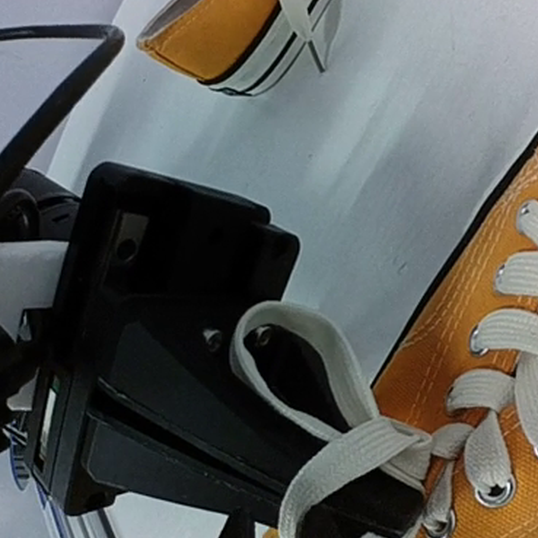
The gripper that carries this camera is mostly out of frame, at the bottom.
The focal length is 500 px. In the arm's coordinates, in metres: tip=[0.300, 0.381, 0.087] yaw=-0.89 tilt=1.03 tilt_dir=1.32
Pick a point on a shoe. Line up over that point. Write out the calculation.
Shoe: at (238, 28)
Spot straight below the gripper: (471, 472)
Gap right in the picture ≈ -0.077 m
Gap up in the picture ≈ 0.209 m
Picture right, in the arm's axes = (cos(yaw), sin(yaw)) = (cos(-0.89), sin(-0.89)) = (0.629, -0.777)
Picture up, in the arm's axes = (-sin(yaw), cos(yaw)) = (0.777, 0.629)
Move = gap right × picture right + gap up × picture up = -0.077 × (0.629, -0.777) + 0.209 × (0.777, 0.629) = (0.114, 0.191) m
Goal = tip + move = (0.300, 0.381) + (0.114, 0.191) = (0.414, 0.572) m
Length of the move = √(0.114² + 0.191²) = 0.222 m
Lined up before moving (within 0.02 m)? 0.222 ≥ 0.02, so no
